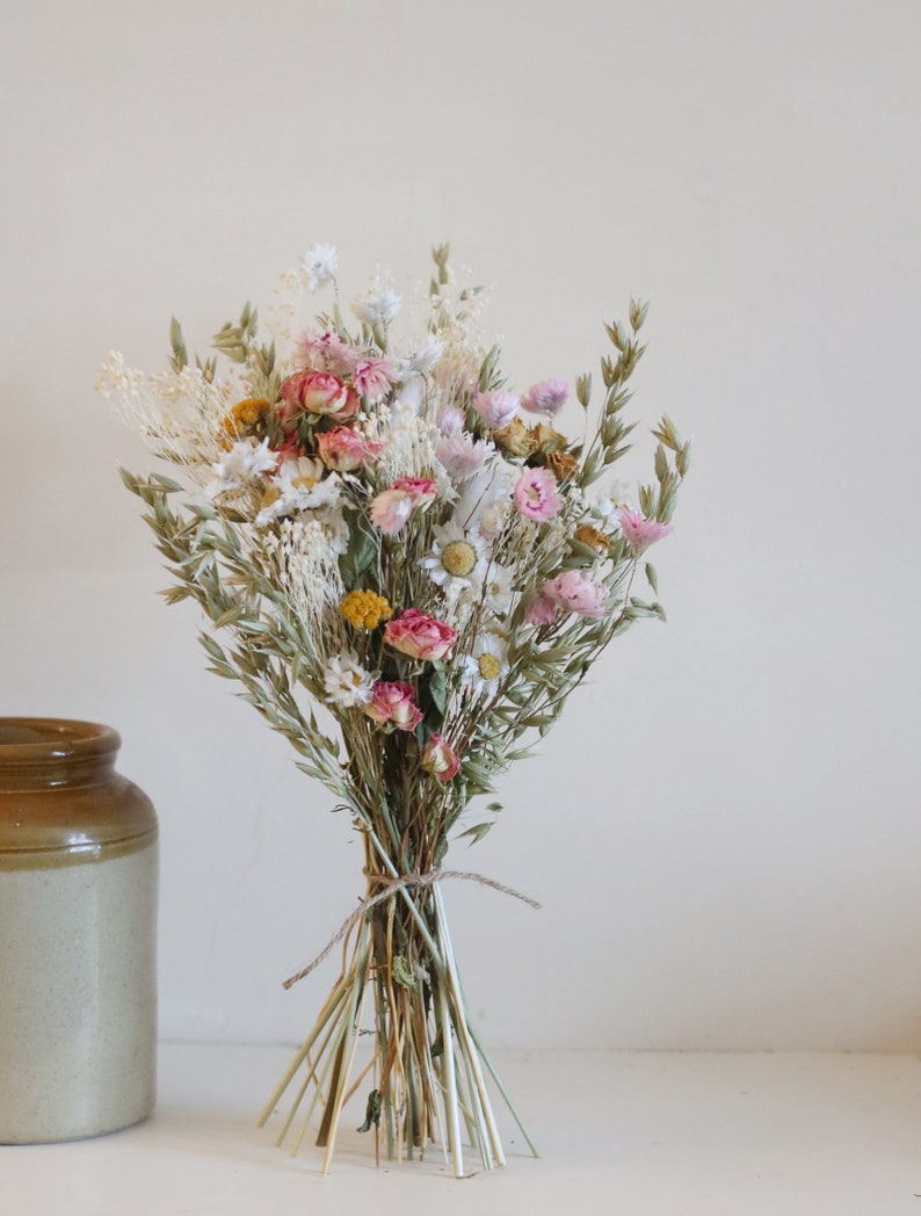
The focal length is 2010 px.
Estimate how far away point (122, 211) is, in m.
1.06
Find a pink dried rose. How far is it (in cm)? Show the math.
Position in the image: (419, 635)
Endpoints: (385, 628), (454, 642)
Apparent size = √((454 - 385)² + (642 - 628)²) = 70 px
True size ≈ 3.0 cm
Distance = focal length · true size / apparent size = 2010 · 3.0 / 70 = 86.1 cm
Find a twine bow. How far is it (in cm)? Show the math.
Position in the image: (389, 894)
Endpoints: (282, 984), (493, 880)
Apparent size = √((493 - 282)² + (984 - 880)²) = 235 px
True size ≈ 10.7 cm
Distance = focal length · true size / apparent size = 2010 · 10.7 / 235 = 91.5 cm
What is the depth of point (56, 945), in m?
0.93
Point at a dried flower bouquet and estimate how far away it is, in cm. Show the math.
Position in the image: (399, 625)
Endpoints: (377, 282), (420, 1150)
Apparent size = √((420 - 377)² + (1150 - 282)²) = 869 px
True size ≈ 38.8 cm
Distance = focal length · true size / apparent size = 2010 · 38.8 / 869 = 89.7 cm
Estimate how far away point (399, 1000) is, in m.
0.92
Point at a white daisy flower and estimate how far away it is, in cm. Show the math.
Position in the image: (299, 490)
Endpoints: (256, 515), (335, 473)
Apparent size = √((335 - 256)² + (515 - 473)²) = 89 px
True size ≈ 3.9 cm
Distance = focal length · true size / apparent size = 2010 · 3.9 / 89 = 88.1 cm
